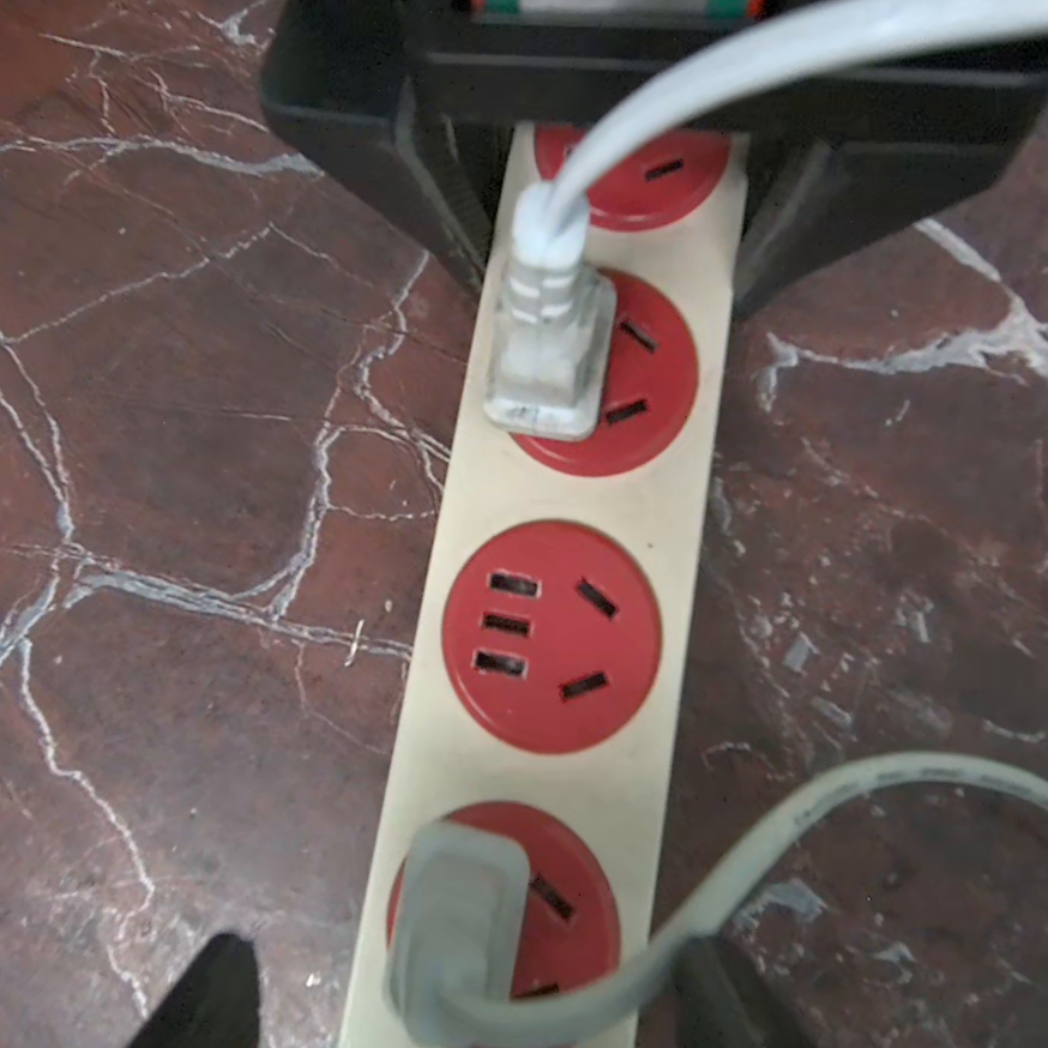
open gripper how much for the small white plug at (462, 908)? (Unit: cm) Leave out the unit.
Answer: 1.8
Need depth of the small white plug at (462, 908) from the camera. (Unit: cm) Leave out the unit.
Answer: 11.7
